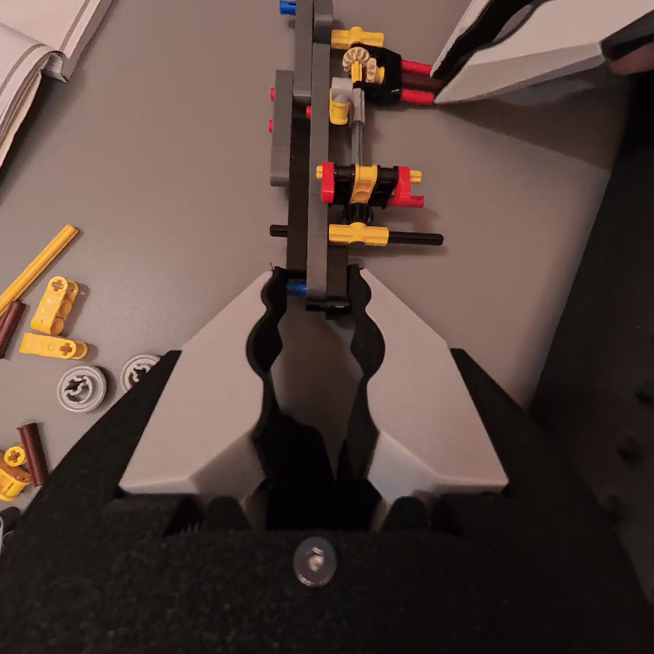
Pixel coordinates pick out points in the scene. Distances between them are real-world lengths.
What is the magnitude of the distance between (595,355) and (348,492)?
108mm

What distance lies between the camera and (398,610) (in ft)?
0.153

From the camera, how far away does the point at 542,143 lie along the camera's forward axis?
0.165 m

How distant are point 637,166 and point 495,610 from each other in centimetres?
18.6

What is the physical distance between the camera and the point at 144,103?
15.9 cm

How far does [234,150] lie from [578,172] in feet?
0.524

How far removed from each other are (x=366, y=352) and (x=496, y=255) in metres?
0.087

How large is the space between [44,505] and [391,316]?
8.9cm

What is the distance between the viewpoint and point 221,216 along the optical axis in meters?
0.154

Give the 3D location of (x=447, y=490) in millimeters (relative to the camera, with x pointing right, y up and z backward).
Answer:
(21, -29, -64)

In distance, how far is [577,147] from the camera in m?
0.165

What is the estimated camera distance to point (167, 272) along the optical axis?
15.0 cm

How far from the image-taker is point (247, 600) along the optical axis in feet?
0.154

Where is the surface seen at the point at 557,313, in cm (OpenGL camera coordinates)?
(10.0, 0.6, -15.5)

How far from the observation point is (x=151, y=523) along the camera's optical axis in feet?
0.191

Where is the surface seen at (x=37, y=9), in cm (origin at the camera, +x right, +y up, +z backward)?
(-13.5, 14.8, -15.7)

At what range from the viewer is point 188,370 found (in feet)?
0.289

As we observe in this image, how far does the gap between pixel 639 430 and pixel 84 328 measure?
0.216m
